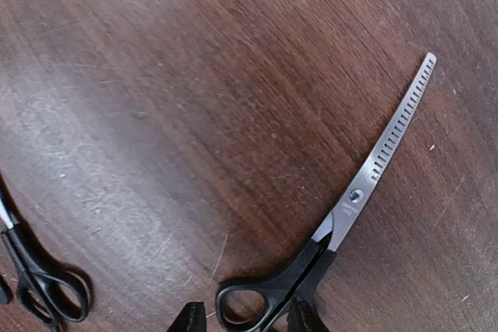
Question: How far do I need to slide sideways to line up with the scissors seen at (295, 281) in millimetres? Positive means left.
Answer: -21

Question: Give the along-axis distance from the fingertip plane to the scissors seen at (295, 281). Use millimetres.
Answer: 23

